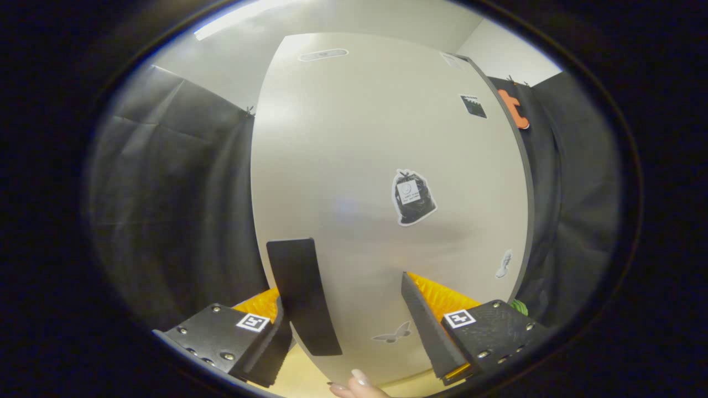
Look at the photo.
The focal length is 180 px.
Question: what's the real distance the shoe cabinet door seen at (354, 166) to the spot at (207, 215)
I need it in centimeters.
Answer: 71.8 cm.

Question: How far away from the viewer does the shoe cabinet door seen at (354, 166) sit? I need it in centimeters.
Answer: 15.3 cm.

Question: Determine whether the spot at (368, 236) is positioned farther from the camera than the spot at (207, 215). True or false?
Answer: False.

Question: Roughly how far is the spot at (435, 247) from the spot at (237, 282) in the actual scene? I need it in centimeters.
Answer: 83.0 cm.

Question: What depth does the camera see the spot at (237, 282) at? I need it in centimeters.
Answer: 60.0 cm.

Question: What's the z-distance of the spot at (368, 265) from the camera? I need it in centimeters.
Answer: 14.7 cm.

